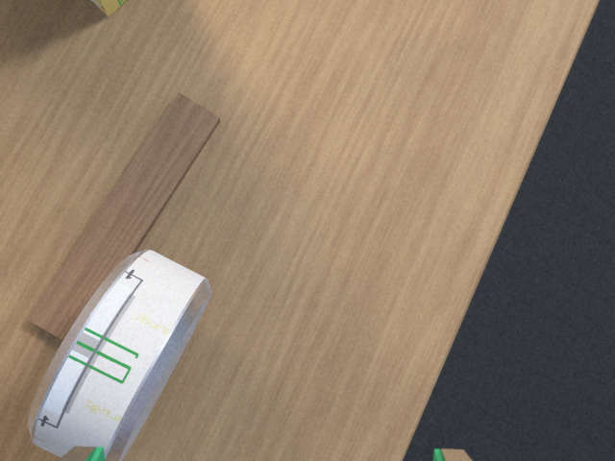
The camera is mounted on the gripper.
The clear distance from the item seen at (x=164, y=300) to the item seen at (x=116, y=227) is 0.010 metres.
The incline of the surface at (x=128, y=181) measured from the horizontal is 0°.
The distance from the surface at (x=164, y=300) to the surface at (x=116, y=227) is 0.080 metres.
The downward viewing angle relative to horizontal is 81°.
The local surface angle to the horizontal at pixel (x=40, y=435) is 48°.
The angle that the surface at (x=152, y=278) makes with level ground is 54°.
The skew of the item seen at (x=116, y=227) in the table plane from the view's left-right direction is 59°.
